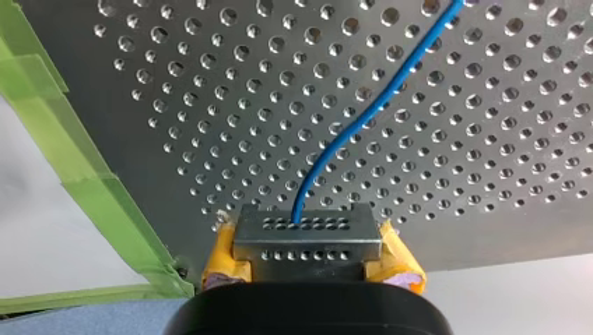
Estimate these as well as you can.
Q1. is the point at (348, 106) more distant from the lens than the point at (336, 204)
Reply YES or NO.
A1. NO.

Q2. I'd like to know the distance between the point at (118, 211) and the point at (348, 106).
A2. Around 196 mm.

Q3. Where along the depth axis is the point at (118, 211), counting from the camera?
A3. Around 325 mm.

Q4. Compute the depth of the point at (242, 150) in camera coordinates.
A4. Around 280 mm.

